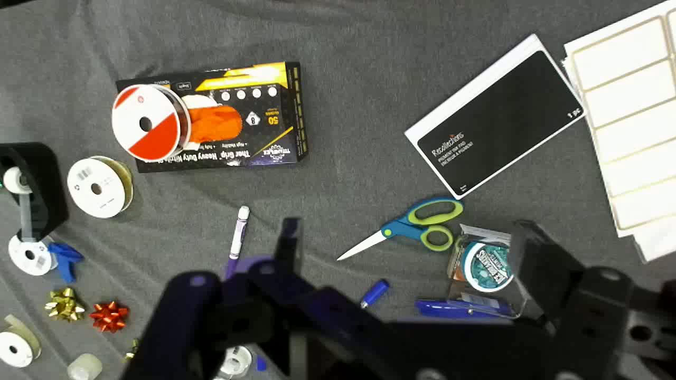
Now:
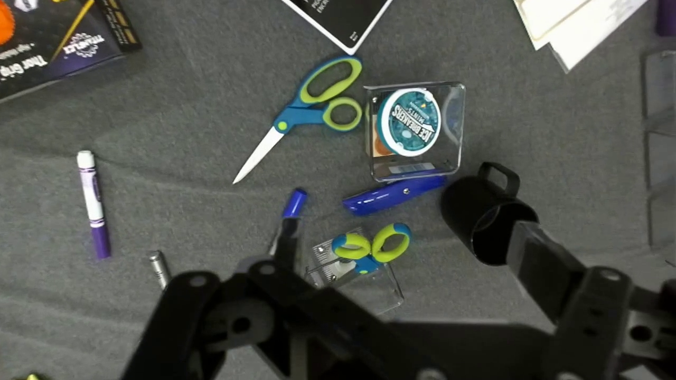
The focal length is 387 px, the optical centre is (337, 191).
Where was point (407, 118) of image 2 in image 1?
[488, 262]
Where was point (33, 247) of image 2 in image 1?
[186, 256]
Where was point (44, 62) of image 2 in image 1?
[248, 155]
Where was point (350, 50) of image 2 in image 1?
[457, 197]
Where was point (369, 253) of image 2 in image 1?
hidden
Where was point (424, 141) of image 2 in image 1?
[497, 283]
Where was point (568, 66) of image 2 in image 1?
[646, 258]
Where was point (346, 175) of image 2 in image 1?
[424, 282]
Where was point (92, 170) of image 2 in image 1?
[245, 221]
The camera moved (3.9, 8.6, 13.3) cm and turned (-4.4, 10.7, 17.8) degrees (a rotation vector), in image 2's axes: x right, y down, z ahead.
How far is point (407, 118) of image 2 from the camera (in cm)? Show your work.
Same point in image 1: (488, 262)
Lens distortion: small
With the camera's turn undone = (488, 262) rotated by (4.4, -10.7, -17.8) degrees = (419, 193)
Disparity in y = 193 - 118 = 75 px
Pixels from centre = 193 - 191 = 2 px
Depth = (focal length × move down - pixels from centre × move ahead) / disparity = (387 × 8.6 - 2 × 13.3) / 75 = (3328.2 - 26.6) / 75 = 3301.6 / 75 = 44.0 cm
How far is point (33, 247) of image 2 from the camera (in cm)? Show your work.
Same point in image 1: (186, 256)
Lens distortion: small
With the camera's turn undone = (186, 256) rotated by (4.4, -10.7, -17.8) degrees = (125, 288)
Disparity in x = 125 - 33 = 92 px
Pixels from centre = 125 - 337 = -212 px
Depth = (focal length × move right - pixels from centre × move ahead) / disparity = (387 × 3.9 - (-212) × 13.3) / 92 = (1509.3 - (-2819.6)) / 92 = 4328.9 / 92 = 47.1 cm
